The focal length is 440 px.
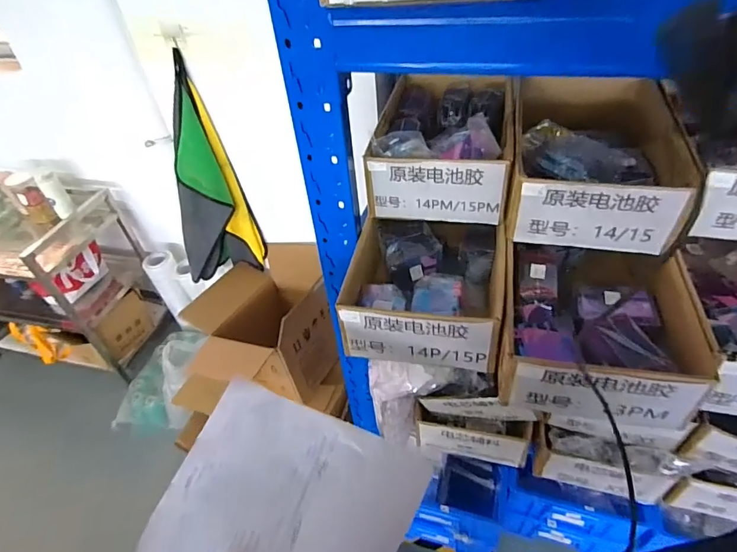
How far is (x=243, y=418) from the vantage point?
48.3 centimetres

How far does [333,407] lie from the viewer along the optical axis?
48.07 inches

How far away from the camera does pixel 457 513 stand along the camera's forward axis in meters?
1.08

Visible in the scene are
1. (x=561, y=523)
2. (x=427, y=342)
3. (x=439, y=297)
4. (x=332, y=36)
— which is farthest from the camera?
(x=561, y=523)

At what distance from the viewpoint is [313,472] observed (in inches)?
18.38

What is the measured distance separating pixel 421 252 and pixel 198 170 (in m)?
0.73

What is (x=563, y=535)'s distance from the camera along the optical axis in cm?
110.3

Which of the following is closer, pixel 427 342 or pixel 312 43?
pixel 312 43

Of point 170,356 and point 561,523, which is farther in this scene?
point 170,356

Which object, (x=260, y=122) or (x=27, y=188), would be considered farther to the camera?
(x=27, y=188)

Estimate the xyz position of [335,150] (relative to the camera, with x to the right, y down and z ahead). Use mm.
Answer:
(-45, -172, 607)

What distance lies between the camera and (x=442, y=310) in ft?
2.18

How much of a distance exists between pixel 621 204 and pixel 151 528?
650mm

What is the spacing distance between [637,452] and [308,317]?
813 millimetres

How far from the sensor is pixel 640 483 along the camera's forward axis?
79.7 cm

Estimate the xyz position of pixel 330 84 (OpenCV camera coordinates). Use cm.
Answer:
(-4.7, -23.5, 54.2)

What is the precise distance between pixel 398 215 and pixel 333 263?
0.448ft

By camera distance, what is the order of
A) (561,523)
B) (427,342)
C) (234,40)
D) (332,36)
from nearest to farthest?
(332,36)
(427,342)
(561,523)
(234,40)

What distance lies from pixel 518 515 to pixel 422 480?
2.492 ft

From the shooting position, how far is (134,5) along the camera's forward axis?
104.5 cm

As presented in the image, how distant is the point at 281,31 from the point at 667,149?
0.55 metres

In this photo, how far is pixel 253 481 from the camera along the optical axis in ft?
1.49

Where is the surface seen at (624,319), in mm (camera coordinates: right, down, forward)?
(331, 56, 570)
